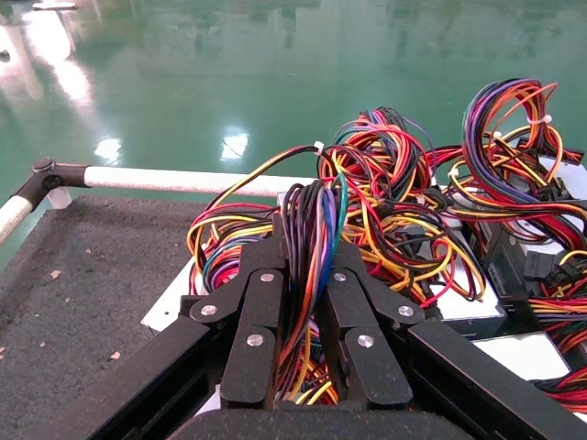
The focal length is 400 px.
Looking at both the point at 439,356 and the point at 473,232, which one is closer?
the point at 439,356

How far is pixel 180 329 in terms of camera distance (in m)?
0.10

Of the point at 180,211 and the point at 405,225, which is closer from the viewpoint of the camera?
the point at 405,225

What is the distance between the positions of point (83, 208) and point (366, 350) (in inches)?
22.17

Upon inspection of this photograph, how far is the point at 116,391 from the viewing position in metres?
0.08

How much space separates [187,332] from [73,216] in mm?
527

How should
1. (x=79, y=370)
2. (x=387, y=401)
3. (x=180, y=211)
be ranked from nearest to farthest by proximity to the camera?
(x=387, y=401) → (x=79, y=370) → (x=180, y=211)

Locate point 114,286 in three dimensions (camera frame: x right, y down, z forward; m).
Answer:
(-0.214, 0.079, 0.463)

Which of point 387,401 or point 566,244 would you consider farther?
point 566,244

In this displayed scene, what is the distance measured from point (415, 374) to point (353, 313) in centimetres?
2.2

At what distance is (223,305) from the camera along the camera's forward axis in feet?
0.37

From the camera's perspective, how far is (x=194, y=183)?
20.25 inches

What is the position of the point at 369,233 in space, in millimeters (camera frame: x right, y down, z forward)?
(46, 8, 248)

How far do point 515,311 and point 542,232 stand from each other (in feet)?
0.22

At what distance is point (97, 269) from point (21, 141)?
202.4 centimetres

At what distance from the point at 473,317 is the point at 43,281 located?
1.528 ft

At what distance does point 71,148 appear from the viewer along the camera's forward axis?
1.99m

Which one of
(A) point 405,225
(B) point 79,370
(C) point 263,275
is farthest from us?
(B) point 79,370

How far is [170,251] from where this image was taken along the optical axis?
19.77 inches

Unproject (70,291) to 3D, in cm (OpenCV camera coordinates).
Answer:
(-26.4, 8.5, 45.7)

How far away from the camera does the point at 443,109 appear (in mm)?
2158

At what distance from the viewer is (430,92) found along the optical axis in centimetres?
227.8

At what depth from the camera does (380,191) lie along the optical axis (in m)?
0.29
